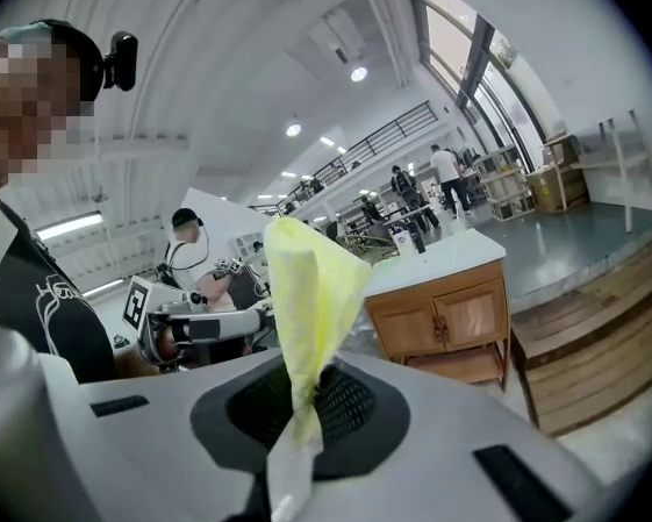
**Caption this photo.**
A yellow and white cloth-like item is held up in front of the camera in a busy workshop-like space.

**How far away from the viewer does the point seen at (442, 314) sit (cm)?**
about 61.9 cm

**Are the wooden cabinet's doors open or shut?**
Shut.

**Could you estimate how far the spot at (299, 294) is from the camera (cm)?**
about 7.8 cm

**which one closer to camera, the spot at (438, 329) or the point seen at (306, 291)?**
the point seen at (306, 291)

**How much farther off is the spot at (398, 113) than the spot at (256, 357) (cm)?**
about 448.3 cm

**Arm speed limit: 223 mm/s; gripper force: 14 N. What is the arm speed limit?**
223 mm/s

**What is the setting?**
A large, bright indoor space with a high white ceiling, tall windows and a railed upper level.

